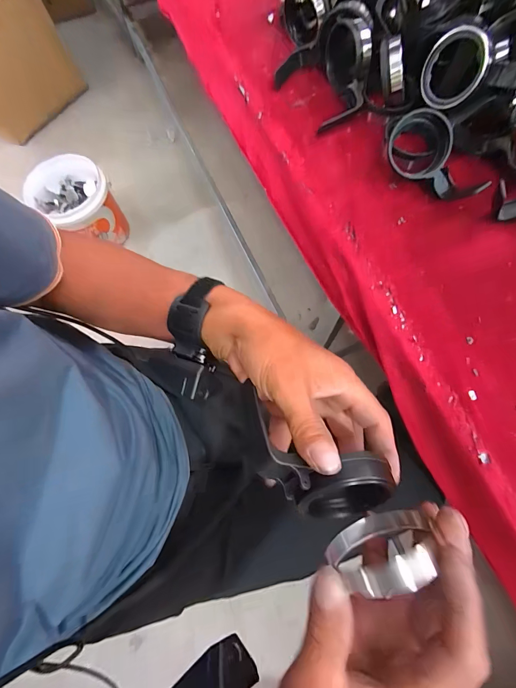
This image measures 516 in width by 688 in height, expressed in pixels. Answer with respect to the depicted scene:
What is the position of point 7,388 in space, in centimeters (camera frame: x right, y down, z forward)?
(-15.7, 2.8, 19.3)

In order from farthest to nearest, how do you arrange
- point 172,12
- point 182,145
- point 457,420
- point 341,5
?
point 182,145 → point 172,12 → point 341,5 → point 457,420

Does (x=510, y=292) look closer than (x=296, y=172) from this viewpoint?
Yes

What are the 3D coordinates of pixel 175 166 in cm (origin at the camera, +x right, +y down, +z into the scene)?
(-40.0, -86.0, 148.9)

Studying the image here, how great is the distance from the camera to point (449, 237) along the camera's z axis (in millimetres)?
359

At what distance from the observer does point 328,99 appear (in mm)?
416

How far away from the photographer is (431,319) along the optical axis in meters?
0.332

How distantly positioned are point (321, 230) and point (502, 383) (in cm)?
25.4

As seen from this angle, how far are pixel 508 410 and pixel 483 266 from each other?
0.517ft

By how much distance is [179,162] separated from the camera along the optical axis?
4.807 ft

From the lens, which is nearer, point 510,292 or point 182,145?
point 510,292

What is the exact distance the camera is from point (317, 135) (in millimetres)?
406

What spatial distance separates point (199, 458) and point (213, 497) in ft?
0.171

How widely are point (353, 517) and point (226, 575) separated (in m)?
0.212

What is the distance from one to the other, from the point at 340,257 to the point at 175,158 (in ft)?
4.677

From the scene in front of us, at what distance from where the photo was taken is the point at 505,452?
0.963 ft

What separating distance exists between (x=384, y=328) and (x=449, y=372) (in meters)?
0.078

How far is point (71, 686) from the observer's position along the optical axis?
79.9 centimetres

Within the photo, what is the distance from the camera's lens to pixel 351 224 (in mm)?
365

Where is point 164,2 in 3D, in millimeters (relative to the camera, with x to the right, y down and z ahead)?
(-201, -730, 659)

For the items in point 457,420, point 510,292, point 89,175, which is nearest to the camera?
point 457,420

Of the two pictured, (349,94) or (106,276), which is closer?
(106,276)

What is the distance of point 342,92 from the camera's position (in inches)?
16.07
